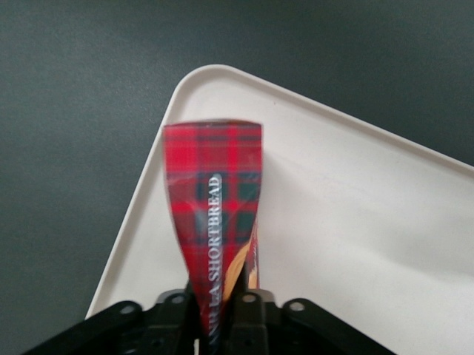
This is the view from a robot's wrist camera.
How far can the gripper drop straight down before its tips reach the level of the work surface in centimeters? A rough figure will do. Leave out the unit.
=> 6
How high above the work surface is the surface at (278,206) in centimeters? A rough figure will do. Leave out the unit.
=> 0
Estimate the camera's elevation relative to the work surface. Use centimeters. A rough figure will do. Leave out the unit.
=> 22
